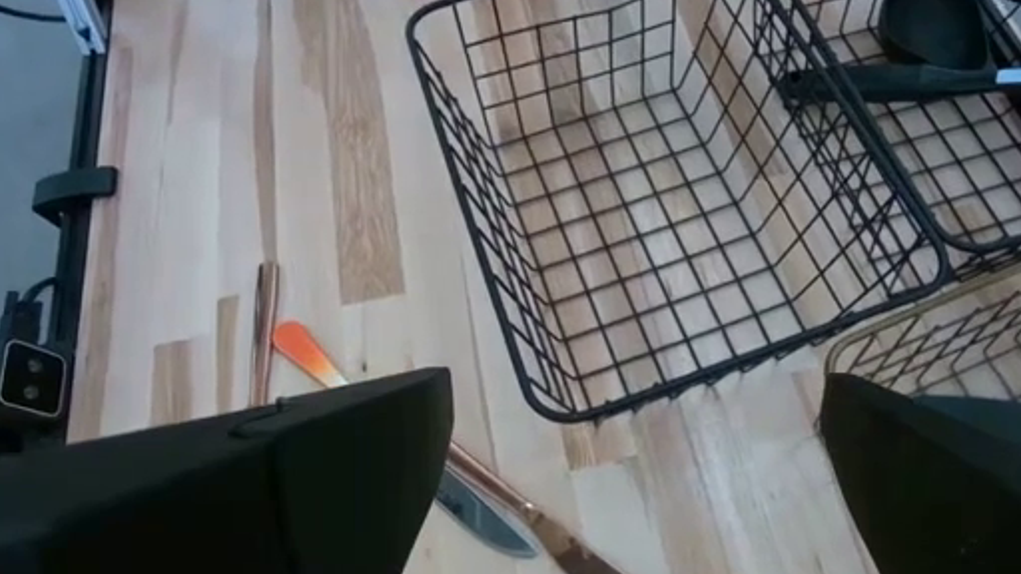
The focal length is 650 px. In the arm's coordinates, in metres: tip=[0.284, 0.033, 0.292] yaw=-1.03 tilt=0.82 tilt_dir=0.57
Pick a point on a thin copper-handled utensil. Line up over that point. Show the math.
Thin copper-handled utensil: pixel (581, 563)
Spot straight below the gripper: (614, 551)
Error right in the image ≈ -0.020 m
Error up in the image ≈ -0.006 m
Image right, in the arm's axes = (cos(yaw), sin(yaw)) = (cos(-1.03), sin(-1.03)) = (0.515, -0.857)
Image up, in the arm's axes = (-sin(yaw), cos(yaw)) = (0.857, 0.515)
Move = error right * image right + error up * image up = -0.020 * (0.515, -0.857) + (-0.006) * (0.857, 0.515) = (-0.015, 0.014) m
Goal = tip + move = (0.284, 0.033) + (-0.015, 0.014) = (0.269, 0.047) m
Length of the move = sqrt((-0.015)^2 + 0.014^2) = 0.021 m
Lined up before the move (within 0.02 m)? 0.021 >= 0.02, so no
